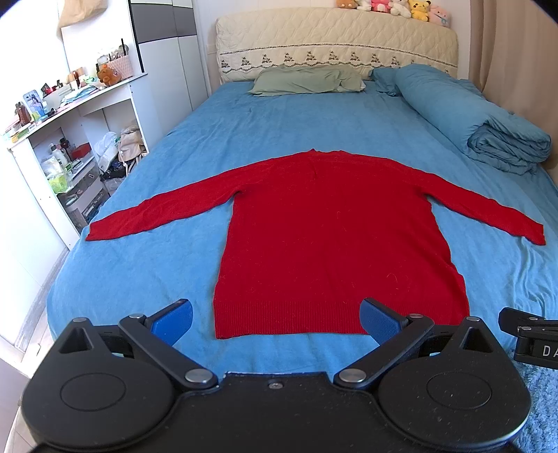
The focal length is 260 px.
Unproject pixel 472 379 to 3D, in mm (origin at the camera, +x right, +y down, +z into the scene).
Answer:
(53, 38, 47)

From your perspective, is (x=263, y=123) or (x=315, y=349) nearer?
(x=315, y=349)

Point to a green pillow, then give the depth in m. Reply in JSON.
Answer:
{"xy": [307, 81], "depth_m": 1.248}

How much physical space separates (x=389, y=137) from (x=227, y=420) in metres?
0.960

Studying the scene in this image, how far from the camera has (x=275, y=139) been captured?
83.2cm

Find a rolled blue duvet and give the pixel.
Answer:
(488, 125)

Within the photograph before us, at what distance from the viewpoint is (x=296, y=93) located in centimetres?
126.2

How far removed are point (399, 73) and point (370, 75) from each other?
369mm

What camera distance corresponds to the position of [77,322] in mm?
75

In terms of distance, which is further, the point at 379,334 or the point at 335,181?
the point at 335,181

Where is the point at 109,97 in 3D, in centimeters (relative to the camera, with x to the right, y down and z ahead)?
(-80.4, -68.9, 90.9)

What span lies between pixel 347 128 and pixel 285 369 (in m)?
0.844

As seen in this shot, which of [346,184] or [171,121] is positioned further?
[171,121]

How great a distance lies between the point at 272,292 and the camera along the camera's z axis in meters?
0.401

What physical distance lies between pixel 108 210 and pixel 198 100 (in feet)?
4.592

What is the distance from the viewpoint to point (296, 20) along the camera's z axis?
1.270 meters

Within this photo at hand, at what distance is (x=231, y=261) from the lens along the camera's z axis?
454 millimetres

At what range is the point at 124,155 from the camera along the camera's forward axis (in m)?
1.079

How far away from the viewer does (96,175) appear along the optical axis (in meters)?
1.074
